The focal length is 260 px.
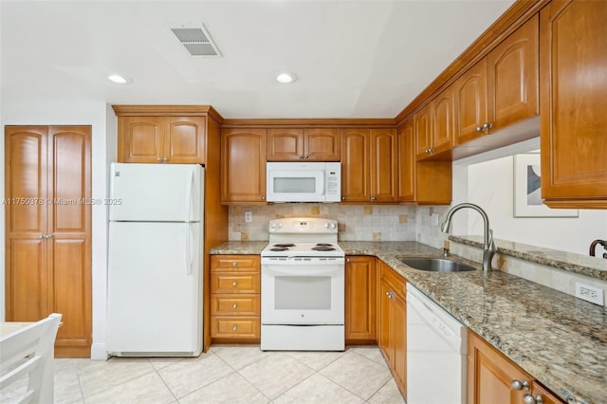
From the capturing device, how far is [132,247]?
7.39 feet

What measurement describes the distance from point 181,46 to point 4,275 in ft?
8.62

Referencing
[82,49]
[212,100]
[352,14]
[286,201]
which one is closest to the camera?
[352,14]

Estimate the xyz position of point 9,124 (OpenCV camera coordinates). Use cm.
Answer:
(-261, -69, 234)

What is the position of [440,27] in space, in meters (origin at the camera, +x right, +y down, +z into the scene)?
(0.69, -0.88, 1.33)

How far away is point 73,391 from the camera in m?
1.92

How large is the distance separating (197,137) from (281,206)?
3.83 ft

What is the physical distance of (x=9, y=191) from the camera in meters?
2.34

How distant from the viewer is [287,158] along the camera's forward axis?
2.82 metres

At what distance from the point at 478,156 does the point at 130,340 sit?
129 inches

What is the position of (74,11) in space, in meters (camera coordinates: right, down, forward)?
(-1.09, -0.90, 1.25)

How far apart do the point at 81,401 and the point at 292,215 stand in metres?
2.26

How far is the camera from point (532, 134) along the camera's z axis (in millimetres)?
1452

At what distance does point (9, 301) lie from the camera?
234cm

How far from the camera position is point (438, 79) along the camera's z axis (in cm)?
185

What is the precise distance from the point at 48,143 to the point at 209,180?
142cm

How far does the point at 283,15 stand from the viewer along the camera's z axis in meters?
1.25

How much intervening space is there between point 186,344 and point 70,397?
77 centimetres

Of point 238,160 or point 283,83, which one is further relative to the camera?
point 238,160

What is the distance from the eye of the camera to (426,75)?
6.03 ft

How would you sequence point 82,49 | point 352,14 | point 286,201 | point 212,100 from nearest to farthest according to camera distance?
1. point 352,14
2. point 82,49
3. point 212,100
4. point 286,201

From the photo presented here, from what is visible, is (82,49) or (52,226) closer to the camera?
(82,49)
